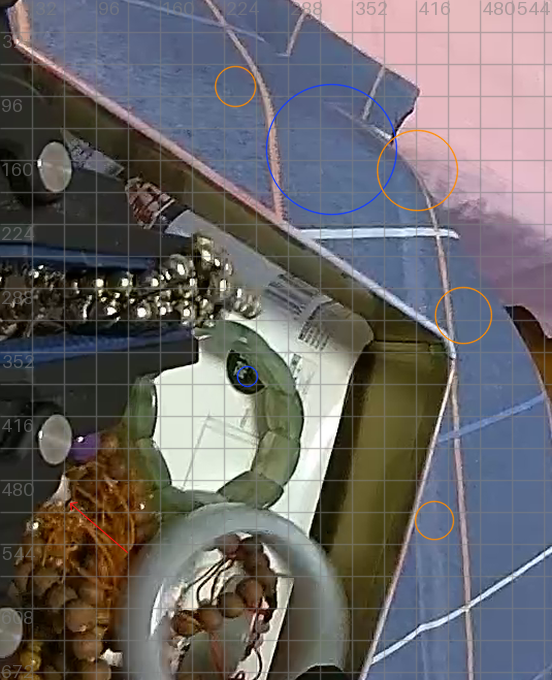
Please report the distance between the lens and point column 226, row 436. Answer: I'd say 202 mm.
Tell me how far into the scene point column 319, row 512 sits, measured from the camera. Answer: It's roughly 223 mm from the lens.
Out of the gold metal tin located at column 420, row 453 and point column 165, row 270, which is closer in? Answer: It looks like point column 165, row 270 is nearer.
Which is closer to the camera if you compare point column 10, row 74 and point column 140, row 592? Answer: Pretty sure it's point column 10, row 74.
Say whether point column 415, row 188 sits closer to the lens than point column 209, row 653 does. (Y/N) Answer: N.
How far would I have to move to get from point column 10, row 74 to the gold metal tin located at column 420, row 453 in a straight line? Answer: About 169 mm.
